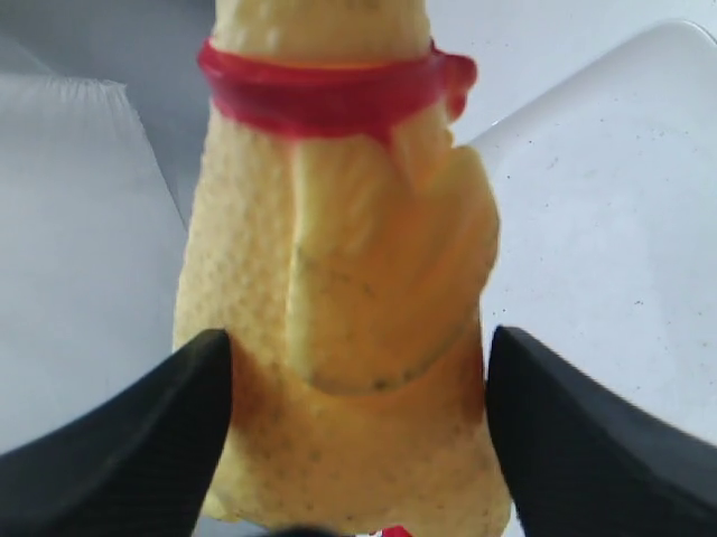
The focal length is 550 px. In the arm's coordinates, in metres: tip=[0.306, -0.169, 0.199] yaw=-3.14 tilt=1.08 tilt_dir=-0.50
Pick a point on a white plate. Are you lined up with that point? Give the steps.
White plate: pixel (606, 224)
Spot straight below the gripper: (364, 390)
Error right in the picture: about -0.097 m (measured in the arm's xy plane; from this camera angle, the point appears right of the landing spot)
Error up in the picture: about 0.060 m
Picture right, in the arm's axes = (cos(yaw), sin(yaw)) = (cos(-3.14), sin(-3.14)) = (-1.000, -0.002)
Picture up, in the arm's axes = (-sin(yaw), cos(yaw)) = (0.002, -1.000)
Move = error right * picture right + error up * picture up = -0.097 * (-1.000, -0.002) + 0.060 * (0.002, -1.000) = (0.097, -0.060) m
Goal = tip + move = (0.306, -0.169) + (0.097, -0.060) = (0.403, -0.229) m
Length of the move = sqrt(0.097^2 + (-0.060)^2) = 0.114 m
Lined up (within 0.02 m)? 0.114 >= 0.02, so no
